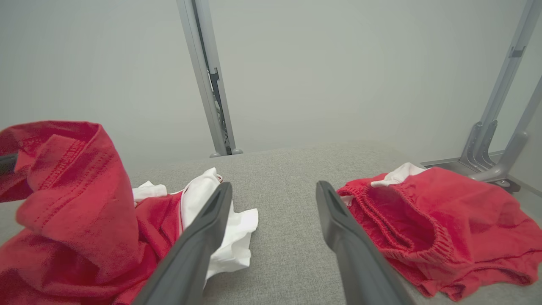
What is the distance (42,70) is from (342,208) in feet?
2.753

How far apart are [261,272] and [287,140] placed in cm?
59.0

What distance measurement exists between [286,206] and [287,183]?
54mm

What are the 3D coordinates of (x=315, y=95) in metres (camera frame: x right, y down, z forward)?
(0.145, -0.236, 0.670)

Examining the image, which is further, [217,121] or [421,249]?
[217,121]

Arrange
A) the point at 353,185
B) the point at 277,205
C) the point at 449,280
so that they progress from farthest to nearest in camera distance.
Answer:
1. the point at 277,205
2. the point at 353,185
3. the point at 449,280

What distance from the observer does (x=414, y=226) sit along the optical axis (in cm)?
19.1

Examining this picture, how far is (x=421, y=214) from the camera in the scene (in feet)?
0.556

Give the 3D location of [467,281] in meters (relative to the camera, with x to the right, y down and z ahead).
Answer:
(0.156, 0.089, 0.157)

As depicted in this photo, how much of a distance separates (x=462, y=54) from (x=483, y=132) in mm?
342

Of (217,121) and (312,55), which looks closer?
(312,55)

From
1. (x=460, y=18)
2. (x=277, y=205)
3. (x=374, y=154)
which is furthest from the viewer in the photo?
(x=460, y=18)

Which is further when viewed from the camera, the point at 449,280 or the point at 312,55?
the point at 312,55

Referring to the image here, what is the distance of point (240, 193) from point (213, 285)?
0.131m

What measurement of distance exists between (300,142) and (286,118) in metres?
0.106

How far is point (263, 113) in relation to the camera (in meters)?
0.683

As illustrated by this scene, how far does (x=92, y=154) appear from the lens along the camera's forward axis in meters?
0.142

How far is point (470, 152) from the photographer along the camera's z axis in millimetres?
829

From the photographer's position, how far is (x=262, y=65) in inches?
23.92

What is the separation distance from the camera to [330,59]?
2.031ft

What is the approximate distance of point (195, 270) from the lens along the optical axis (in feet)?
0.207

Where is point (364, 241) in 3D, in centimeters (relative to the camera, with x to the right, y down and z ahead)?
(3.2, 2.5, 7.1)

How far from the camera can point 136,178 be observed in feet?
1.215
